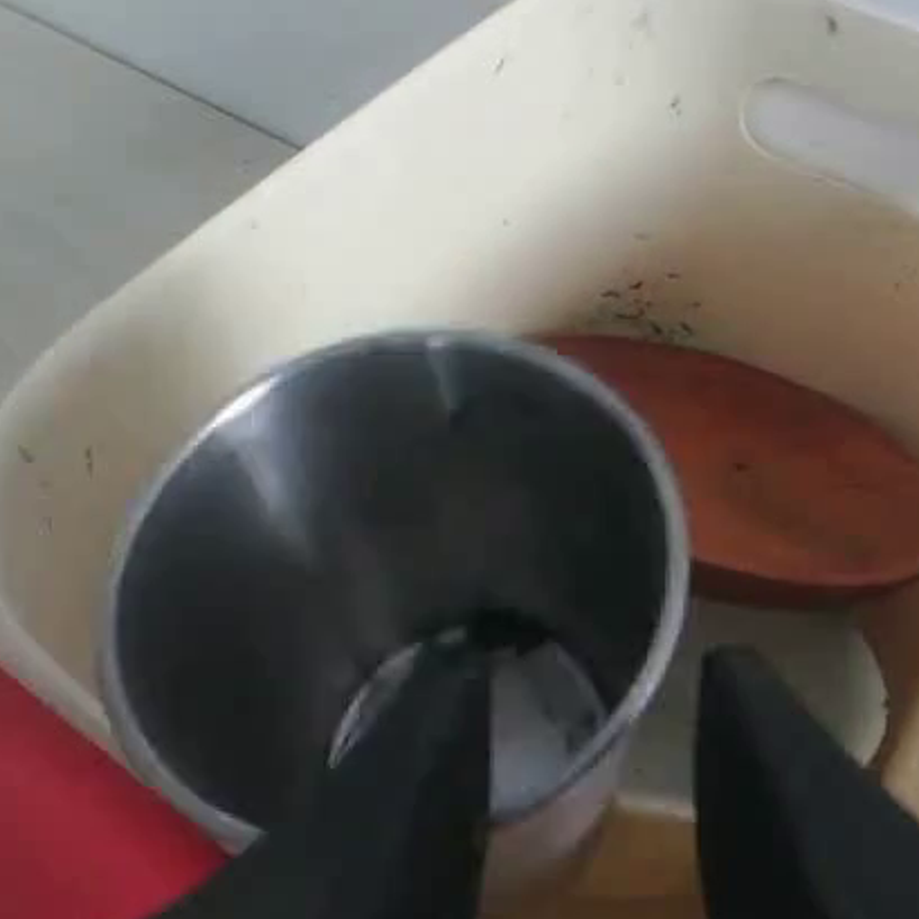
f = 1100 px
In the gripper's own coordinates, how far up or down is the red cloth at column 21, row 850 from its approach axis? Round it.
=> Shift 0.13 meters down.
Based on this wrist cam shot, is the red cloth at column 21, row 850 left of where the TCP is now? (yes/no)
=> yes
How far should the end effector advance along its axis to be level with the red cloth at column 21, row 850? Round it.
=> Around 0.12 meters to go.
